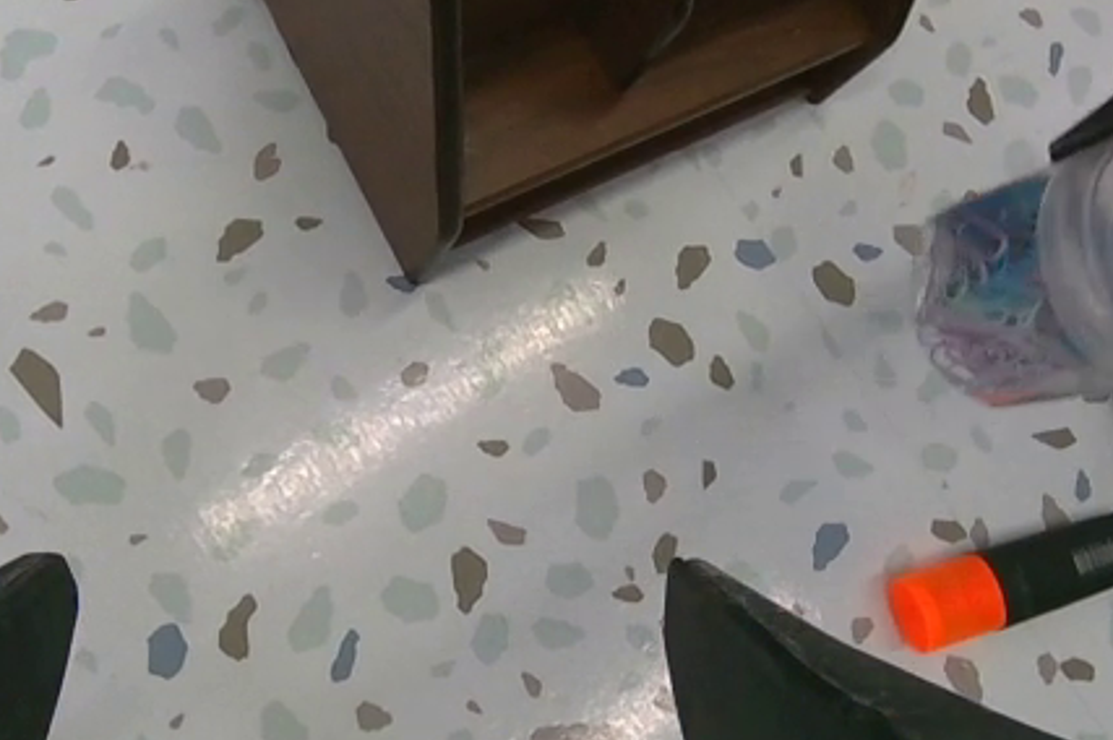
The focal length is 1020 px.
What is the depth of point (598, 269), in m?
0.359
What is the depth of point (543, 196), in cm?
35.5
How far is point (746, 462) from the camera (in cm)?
35.3
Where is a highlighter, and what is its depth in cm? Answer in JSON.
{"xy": [1015, 582], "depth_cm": 34.3}
